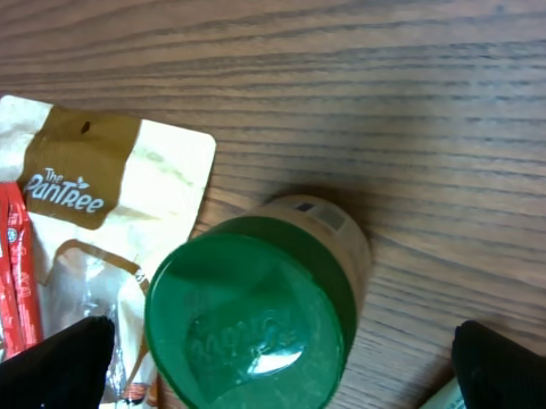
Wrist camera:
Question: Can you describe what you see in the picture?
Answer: I see a green-lidded container standing on a wood-grain surface beside a white and brown pouch and some red packaging, with my black gripper tips at the lower edges.

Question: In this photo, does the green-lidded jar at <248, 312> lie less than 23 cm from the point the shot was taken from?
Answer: Yep.

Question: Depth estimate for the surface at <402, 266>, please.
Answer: 17.4 cm.

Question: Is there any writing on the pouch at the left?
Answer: Yes, the pouch has white lettering on its brown area.

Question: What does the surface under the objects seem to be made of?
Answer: It seems to be made of wood.

